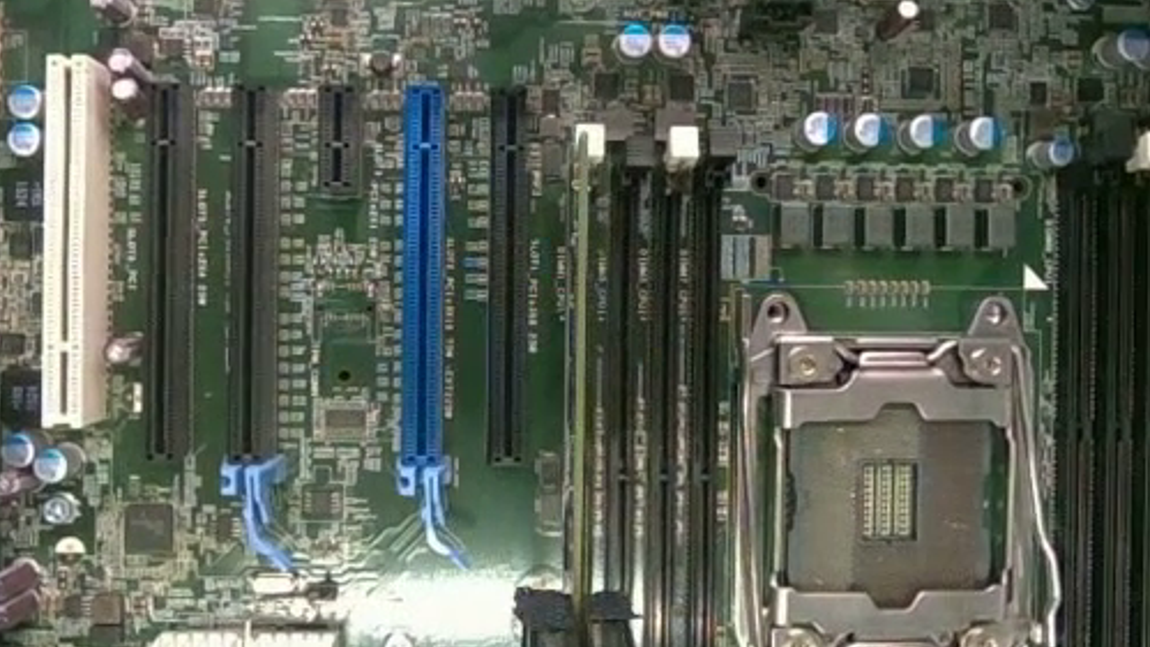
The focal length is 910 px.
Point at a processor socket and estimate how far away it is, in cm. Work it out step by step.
Location: (888, 505)
Edges: (734, 499), (1040, 499)
Apparent span = 1040 − 734 = 306 px
Real span ≈ 8.0 cm
Distance = focal length × real span ÷ apparent span = 910 × 8.0 ÷ 306 = 23.8 cm
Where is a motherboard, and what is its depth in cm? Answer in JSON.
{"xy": [648, 261], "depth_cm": 22.8}
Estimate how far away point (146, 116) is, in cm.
22.1
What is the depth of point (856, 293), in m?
0.23
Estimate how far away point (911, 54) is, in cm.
23.3
